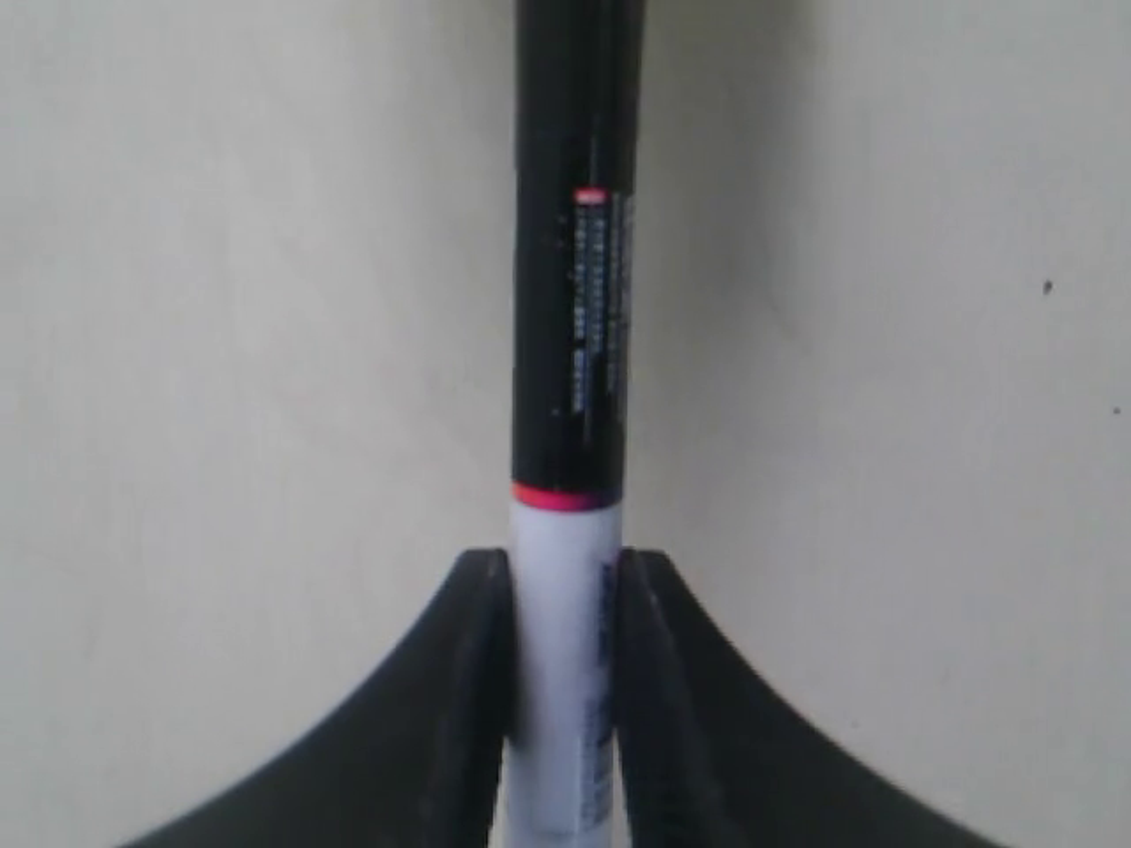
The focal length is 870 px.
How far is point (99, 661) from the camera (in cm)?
21.4
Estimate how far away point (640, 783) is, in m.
0.093
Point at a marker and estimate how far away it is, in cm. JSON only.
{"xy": [575, 265], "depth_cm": 9.4}
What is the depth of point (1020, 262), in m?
0.128
